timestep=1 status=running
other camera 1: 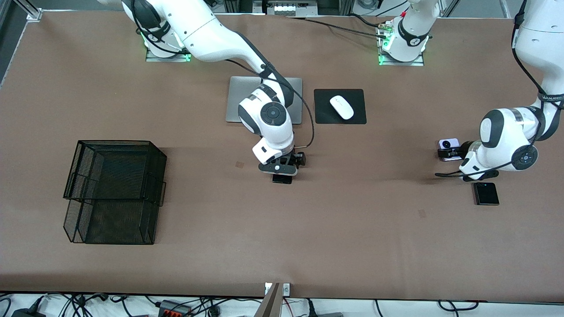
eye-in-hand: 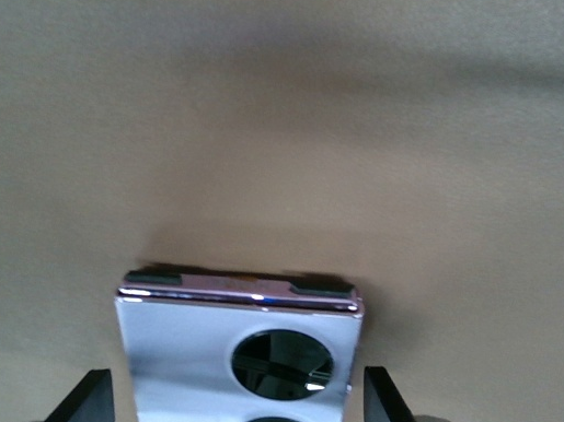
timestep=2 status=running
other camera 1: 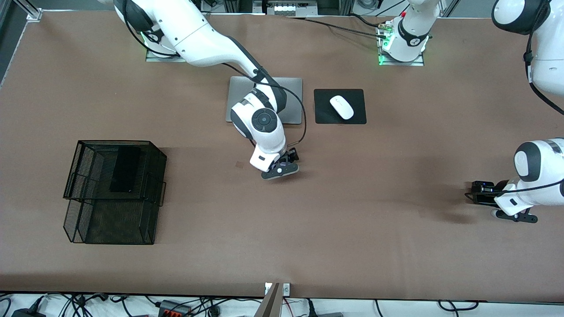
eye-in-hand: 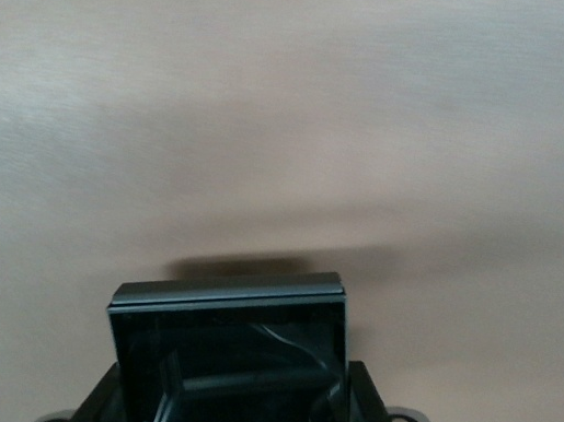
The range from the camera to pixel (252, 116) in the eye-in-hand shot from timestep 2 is 13.8 cm.
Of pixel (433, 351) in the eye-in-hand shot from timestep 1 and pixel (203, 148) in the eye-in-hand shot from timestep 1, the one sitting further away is pixel (433, 351) in the eye-in-hand shot from timestep 1.
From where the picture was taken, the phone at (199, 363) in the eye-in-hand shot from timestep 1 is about 13.5 cm away.
